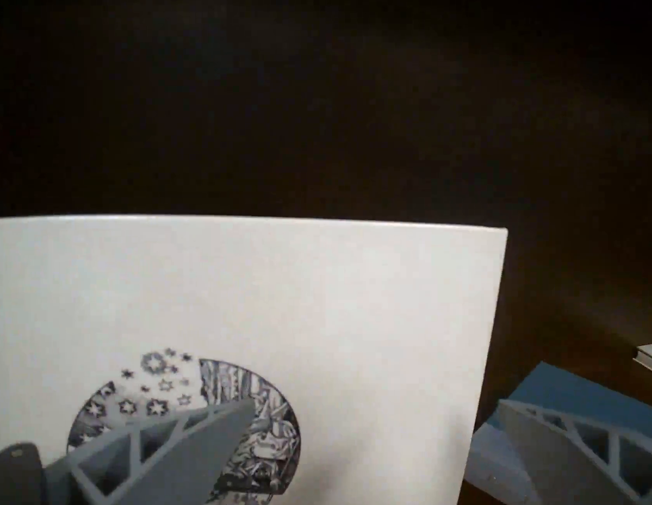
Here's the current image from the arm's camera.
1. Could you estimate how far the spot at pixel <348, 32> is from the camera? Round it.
roughly 24 cm
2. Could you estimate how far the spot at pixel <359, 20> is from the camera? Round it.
roughly 24 cm
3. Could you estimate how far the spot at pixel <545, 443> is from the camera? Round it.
roughly 8 cm
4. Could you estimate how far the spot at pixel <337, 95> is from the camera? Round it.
roughly 25 cm
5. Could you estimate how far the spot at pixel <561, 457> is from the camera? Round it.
roughly 7 cm
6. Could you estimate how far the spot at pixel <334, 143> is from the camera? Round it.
roughly 26 cm
